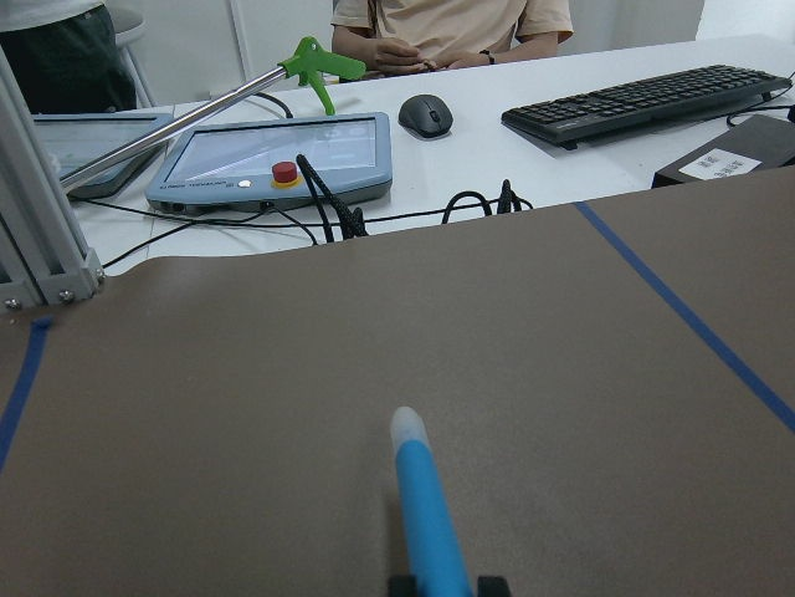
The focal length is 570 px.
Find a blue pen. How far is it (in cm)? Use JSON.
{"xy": [435, 554], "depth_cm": 17.5}
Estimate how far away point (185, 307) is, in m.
0.387
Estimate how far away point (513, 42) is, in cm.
139.8
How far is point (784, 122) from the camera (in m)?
0.672
